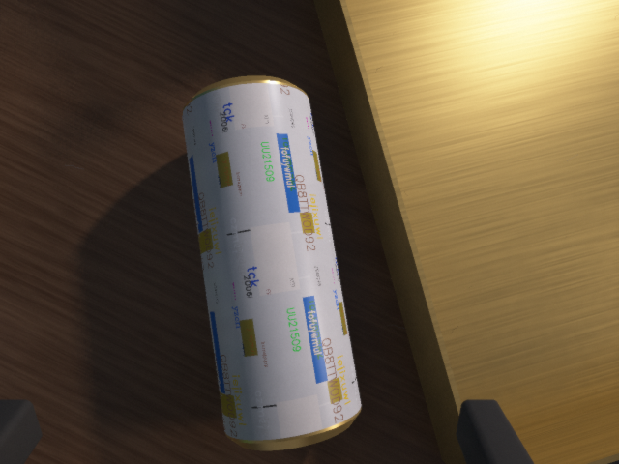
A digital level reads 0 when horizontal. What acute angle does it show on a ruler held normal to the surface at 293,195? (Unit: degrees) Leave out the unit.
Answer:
63
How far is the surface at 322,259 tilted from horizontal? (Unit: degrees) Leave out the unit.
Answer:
48
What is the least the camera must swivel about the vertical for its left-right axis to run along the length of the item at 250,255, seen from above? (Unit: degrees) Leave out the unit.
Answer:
81
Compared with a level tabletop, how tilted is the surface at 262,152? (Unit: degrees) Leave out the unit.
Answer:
7
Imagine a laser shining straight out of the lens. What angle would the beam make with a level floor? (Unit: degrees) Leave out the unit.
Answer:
82
